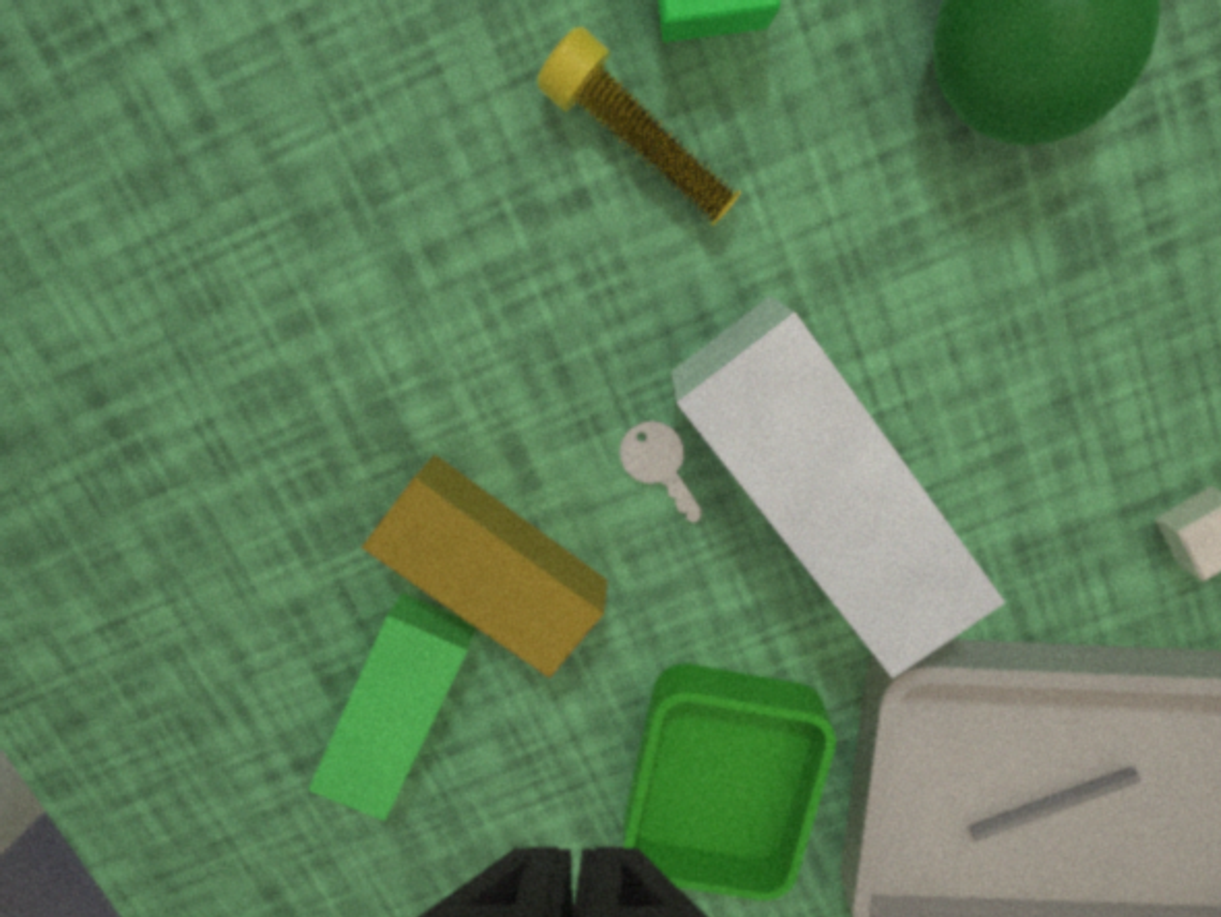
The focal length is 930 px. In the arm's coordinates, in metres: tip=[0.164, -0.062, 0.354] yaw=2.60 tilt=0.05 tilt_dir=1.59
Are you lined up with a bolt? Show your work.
Bolt: pixel (628, 119)
Where the gripper would land: (628, 396)
Offset right in the image ~ 0.001 m
Offset up in the image ~ 0.099 m
Image right, in the arm's axes = (cos(yaw), sin(yaw)) = (cos(2.60), sin(2.60)) = (-0.857, 0.516)
Image up, in the arm's axes = (-sin(yaw), cos(yaw)) = (-0.516, -0.857)
Move = offset right * image right + offset up * image up = 0.001 * (-0.857, 0.516) + 0.099 * (-0.516, -0.857) = (-0.052, -0.084) m
Goal = tip + move = (0.164, -0.062) + (-0.052, -0.084) = (0.112, -0.146) m
Length of the move = sqrt((-0.052)**2 + (-0.084)**2) = 0.099 m
Lined up (within 0.02 m)? 0.099 >= 0.02, so no
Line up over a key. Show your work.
Key: pixel (659, 462)
Where the gripper would land: (628, 396)
Offset right in the image ~ 0.012 m
Offset up in the image ~ -0.027 m
Image right, in the arm's axes = (cos(yaw), sin(yaw)) = (cos(2.60), sin(2.60)) = (-0.857, 0.516)
Image up, in the arm's axes = (-sin(yaw), cos(yaw)) = (-0.516, -0.857)
Move = offset right * image right + offset up * image up = 0.012 * (-0.857, 0.516) + (-0.027) * (-0.516, -0.857) = (0.004, 0.029) m
Goal = tip + move = (0.164, -0.062) + (0.004, 0.029) = (0.168, -0.033) m
Length of the move = sqrt(0.004**2 + 0.029**2) = 0.029 m
Lined up before moving (within 0.02 m)? 0.029 >= 0.02, so no
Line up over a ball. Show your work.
Ball: pixel (1039, 63)
Where the gripper would land: (628, 396)
Offset right in the image ~ 0.123 m
Offset up in the image ~ 0.109 m
Image right, in the arm's axes = (cos(yaw), sin(yaw)) = (cos(2.60), sin(2.60)) = (-0.857, 0.516)
Image up, in the arm's axes = (-sin(yaw), cos(yaw)) = (-0.516, -0.857)
Move = offset right * image right + offset up * image up = 0.123 * (-0.857, 0.516) + 0.109 * (-0.516, -0.857) = (-0.162, -0.030) m
Goal = tip + move = (0.164, -0.062) + (-0.162, -0.030) = (0.002, -0.092) m
Length of the move = sqrt((-0.162)**2 + (-0.030)**2) = 0.165 m
Lined up before moving (within 0.02 m)? 0.165 >= 0.02, so no
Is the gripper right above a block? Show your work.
Block: pixel (832, 485)
Where the gripper would land: (628, 396)
Offset right in the image ~ 0.069 m
Offset up in the image ~ -0.019 m
Image right, in the arm's axes = (cos(yaw), sin(yaw)) = (cos(2.60), sin(2.60)) = (-0.857, 0.516)
Image up, in the arm's axes = (-sin(yaw), cos(yaw)) = (-0.516, -0.857)
Move = offset right * image right + offset up * image up = 0.069 * (-0.857, 0.516) + (-0.019) * (-0.516, -0.857) = (-0.049, 0.052) m
Goal = tip + move = (0.164, -0.062) + (-0.049, 0.052) = (0.115, -0.010) m
Length of the move = sqrt((-0.049)**2 + 0.052**2) = 0.071 m
Lined up (within 0.02 m)? 0.071 >= 0.02, so no
